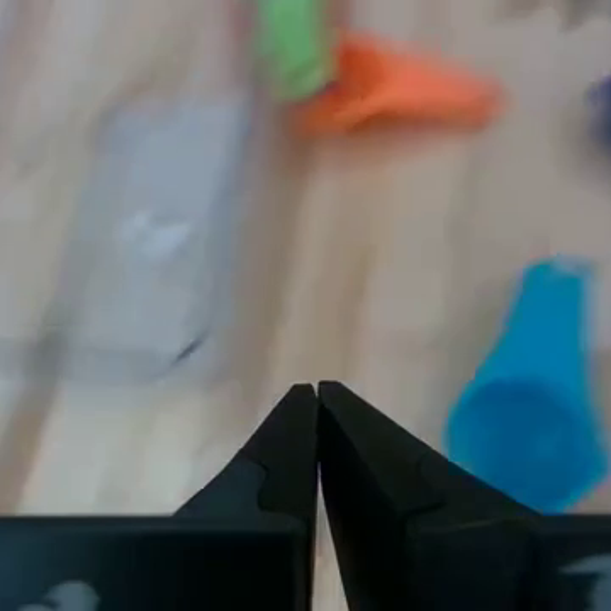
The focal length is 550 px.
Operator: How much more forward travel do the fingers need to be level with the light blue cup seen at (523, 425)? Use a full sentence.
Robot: Moving straight along its axis, the tool tip reaches the level of the light blue cup seen at (523, 425) after 131 millimetres.
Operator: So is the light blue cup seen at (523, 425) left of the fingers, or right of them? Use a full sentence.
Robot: The light blue cup seen at (523, 425) is positioned to the gripper's right.
